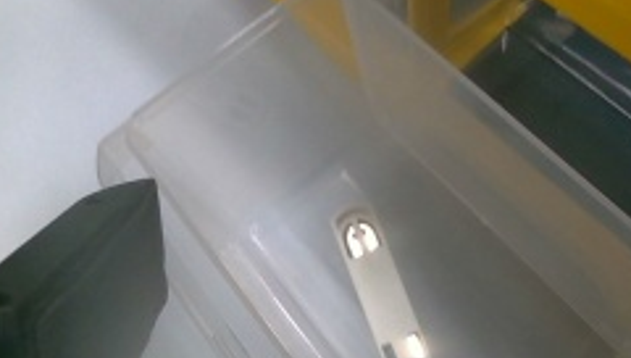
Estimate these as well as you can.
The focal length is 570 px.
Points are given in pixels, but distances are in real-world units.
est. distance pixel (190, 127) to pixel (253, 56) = 0.025 meters
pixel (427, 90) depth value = 0.156 meters
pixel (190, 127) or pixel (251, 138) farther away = Pixel (251, 138)
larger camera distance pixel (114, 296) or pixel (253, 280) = Pixel (253, 280)
